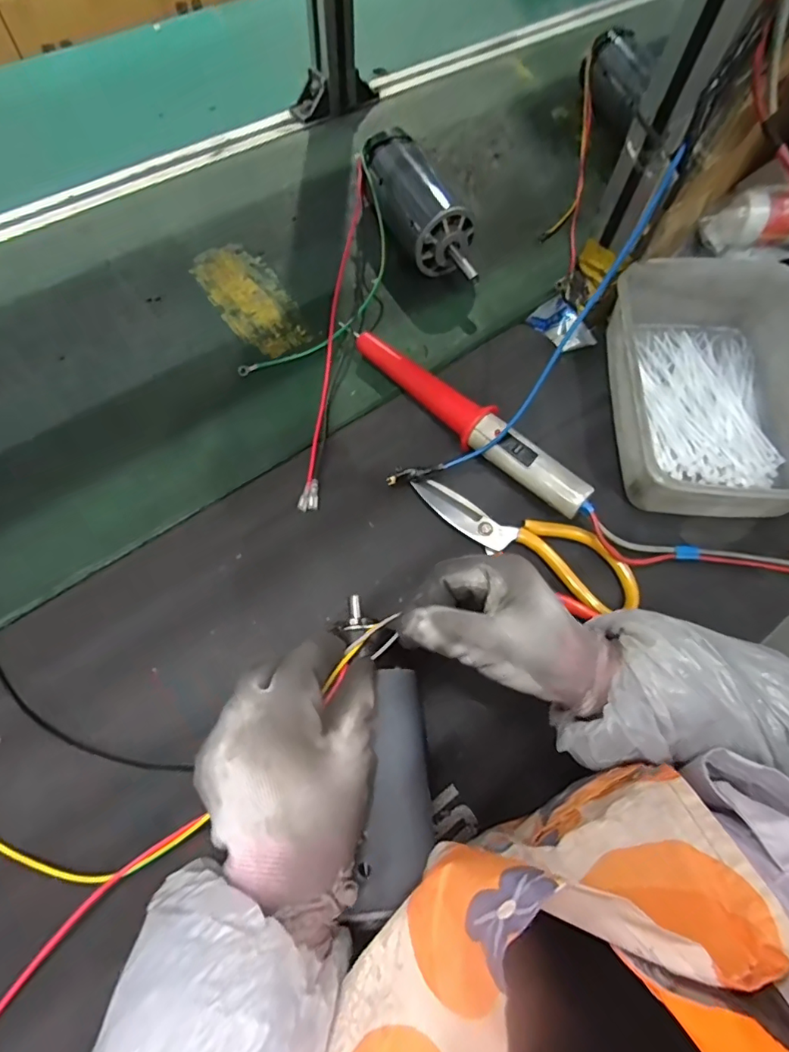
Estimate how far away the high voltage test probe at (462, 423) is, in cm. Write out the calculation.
Endpoints: (361, 333), (578, 511)
Actual span ≈ 23.9 cm
Span in pixels = √((578 − 361)² + (511 − 333)²) = 281 px
Focal length ≈ 510 px
Distance from the camera = focal length × actual span / span in pixels = 510 × 23.9 / 281 = 43.4 cm
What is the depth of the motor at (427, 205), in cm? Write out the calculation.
Endpoints: (367, 140), (474, 280)
Actual span ≈ 18.3 cm
Span in pixels = √((474 − 367)² + (280 − 140)²) = 176 px
Distance from the camera = focal length × actual span / span in pixels = 510 × 18.3 / 176 = 53.0 cm
